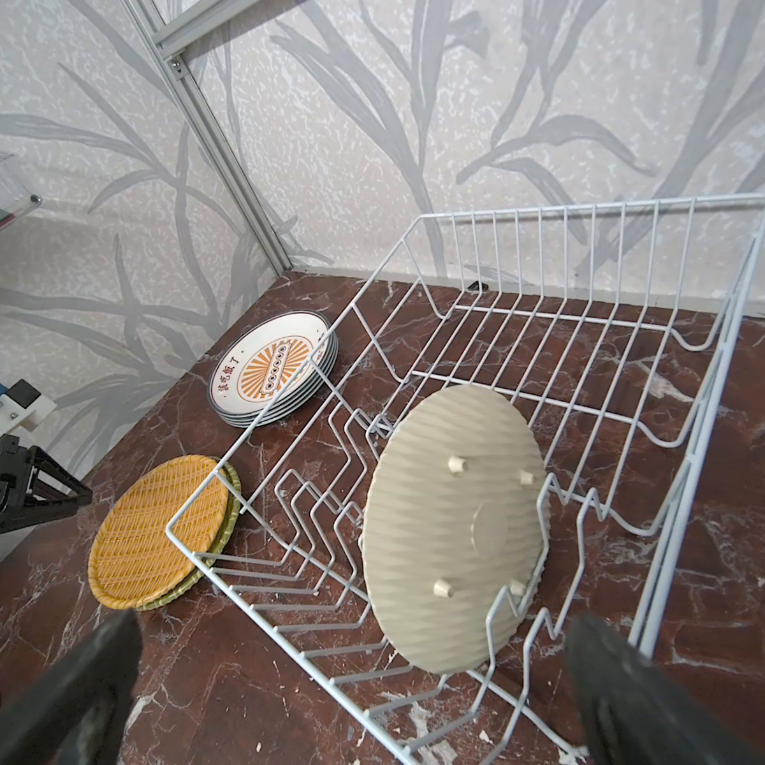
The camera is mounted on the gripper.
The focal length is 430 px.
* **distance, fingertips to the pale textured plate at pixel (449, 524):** 188 millimetres.
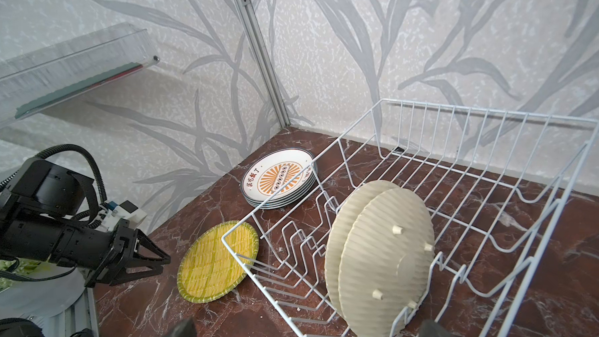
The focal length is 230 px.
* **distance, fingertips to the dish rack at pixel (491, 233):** 399 millimetres.
